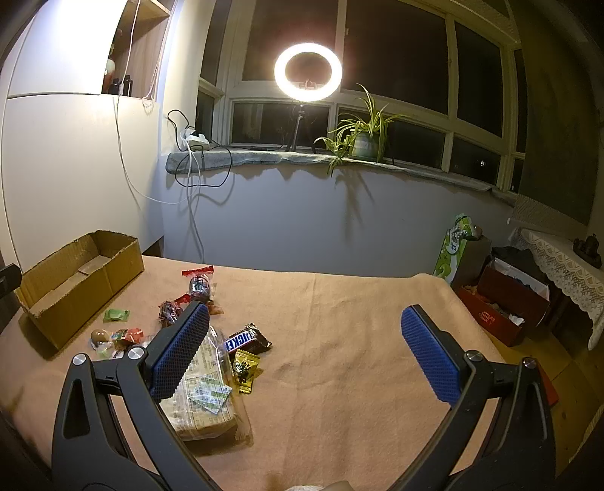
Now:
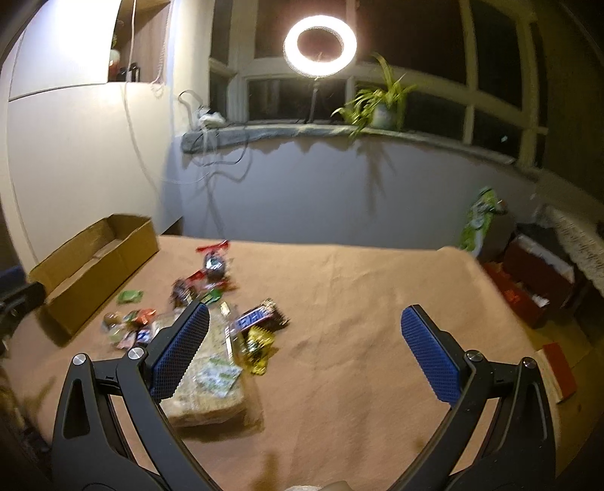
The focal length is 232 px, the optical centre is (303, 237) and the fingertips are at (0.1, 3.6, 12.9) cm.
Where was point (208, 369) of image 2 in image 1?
[200, 388]
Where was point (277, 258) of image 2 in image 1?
[259, 285]
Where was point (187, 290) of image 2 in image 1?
[175, 312]
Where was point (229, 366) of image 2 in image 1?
[220, 385]
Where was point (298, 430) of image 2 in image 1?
[286, 444]
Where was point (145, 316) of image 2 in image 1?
[133, 335]
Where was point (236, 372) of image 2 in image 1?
[227, 391]
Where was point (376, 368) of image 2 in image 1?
[355, 388]
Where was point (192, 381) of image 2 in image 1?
[186, 399]
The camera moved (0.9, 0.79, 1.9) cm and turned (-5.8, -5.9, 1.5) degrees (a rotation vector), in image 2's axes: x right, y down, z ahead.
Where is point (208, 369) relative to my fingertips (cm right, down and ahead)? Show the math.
Match in image 1: (200, 388)
Lens distortion: too large to triangulate
Depth ≈ 15.7 cm
Right of the camera ≈ -7.8 cm
Down from the camera ≈ 10.9 cm
From the fingertips = (right, down, depth) - fingertips = (-7.8, 10.9, 15.7) - (0.1, 3.6, 12.9) = (-7.9, 7.3, 2.8) cm
Is that point where the fingertips would close? no
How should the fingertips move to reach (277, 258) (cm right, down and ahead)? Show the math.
Match in image 1: (259, 285)
Lens distortion: small
With the camera's turn undone = (259, 285) rotated by (5.8, 5.9, -1.5) degrees = (285, 261)
Parallax in x = 285 - 277 = 8 px, too small to triangulate
Depth ≈ 37.0 cm
Right of the camera = (x - centre x) · depth / focal length = (277 - 303) · 37.0 / 232 = -4.1 cm
Down from the camera = (y - centre y) · depth / focal length = (258 - 237) · 37.0 / 232 = 3.3 cm
From the fingertips = (right, down, depth) - fingertips = (-4.1, 3.3, 37.0) - (0.1, 3.6, 12.9) = (-4.2, -0.3, 24.1) cm
Is that point where the fingertips would close? no
